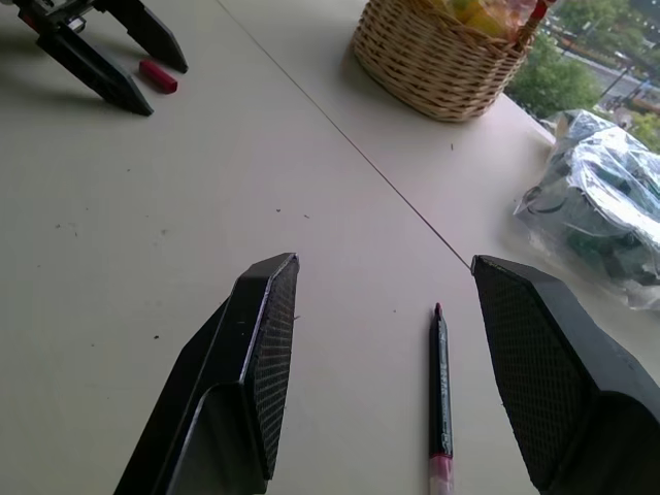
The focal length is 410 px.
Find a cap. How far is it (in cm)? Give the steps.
Position in the image: (158, 75)
Edges: (140, 61), (174, 91)
Size in pixels = √((174 − 140)² + (91 − 61)²) = 45 px
True size ≈ 3.8 cm
Distance = focal length × true size ÷ size in pixels = 410 × 3.8 ÷ 45 = 34.6 cm
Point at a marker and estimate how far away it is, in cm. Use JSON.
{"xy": [440, 392], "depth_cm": 25.0}
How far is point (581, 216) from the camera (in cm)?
37.6
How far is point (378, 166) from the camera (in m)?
0.408
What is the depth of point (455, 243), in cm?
37.6
